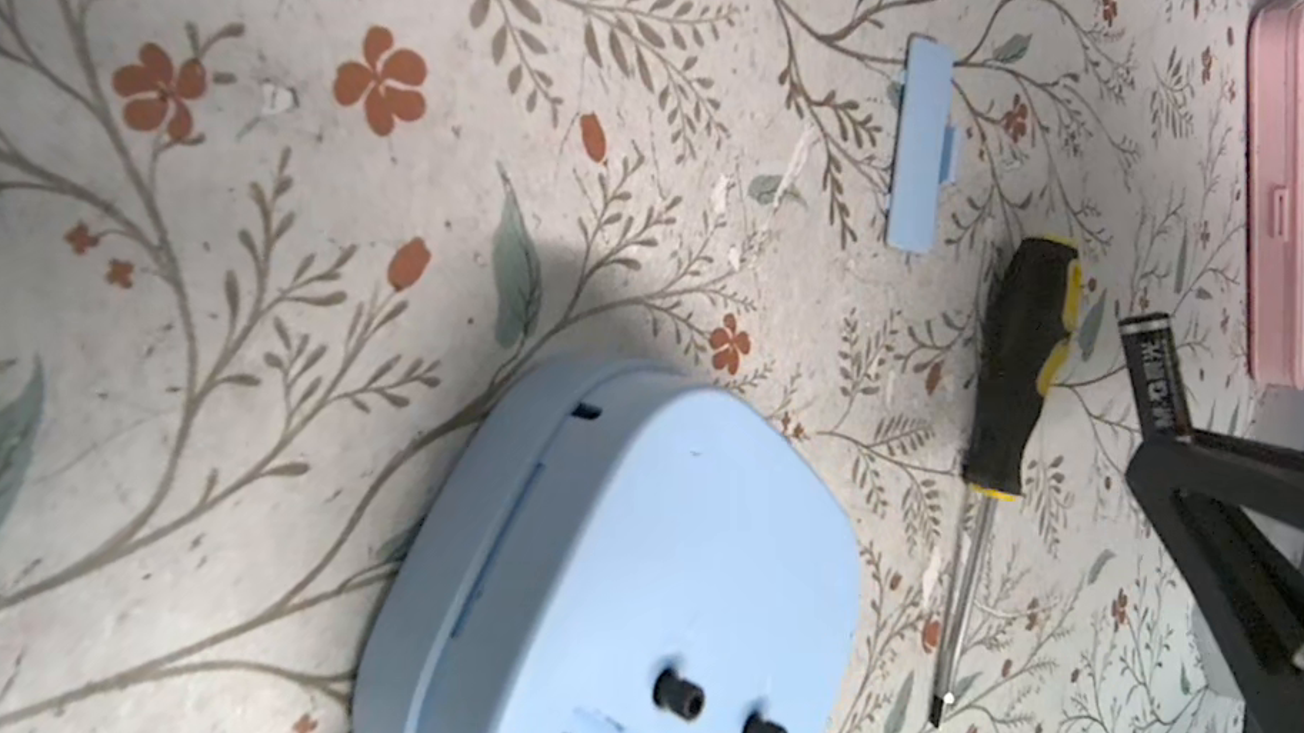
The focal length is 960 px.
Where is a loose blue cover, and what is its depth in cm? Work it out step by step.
Position in the image: (924, 145)
Opposite edges: (913, 252), (936, 40)
Size in pixels = sqrt((936 - 913)^2 + (252 - 40)^2) = 213 px
True size ≈ 5.8 cm
Distance = focal length * true size / size in pixels = 960 * 5.8 / 213 = 26.1 cm
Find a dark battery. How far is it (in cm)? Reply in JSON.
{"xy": [1150, 377], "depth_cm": 27.2}
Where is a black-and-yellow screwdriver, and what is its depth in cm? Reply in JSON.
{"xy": [1017, 370], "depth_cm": 30.1}
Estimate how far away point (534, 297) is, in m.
0.185
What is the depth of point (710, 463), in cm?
16.7
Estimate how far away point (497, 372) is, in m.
0.180
